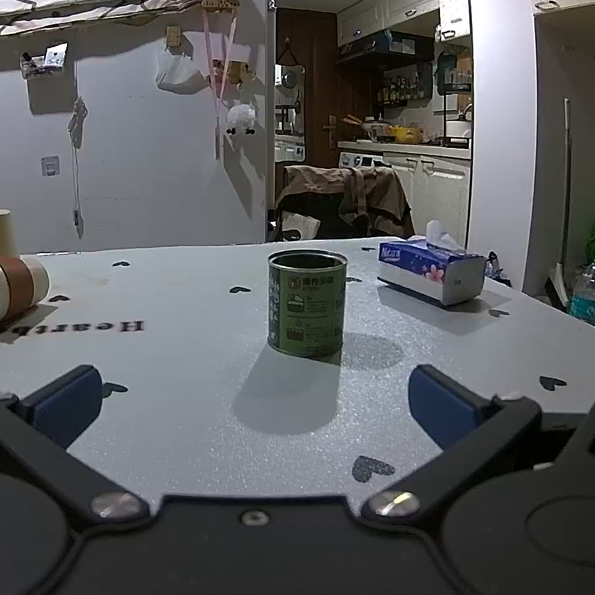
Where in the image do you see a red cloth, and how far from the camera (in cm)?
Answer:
Not in this picture.
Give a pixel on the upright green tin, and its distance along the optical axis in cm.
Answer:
column 307, row 303, 42 centimeters
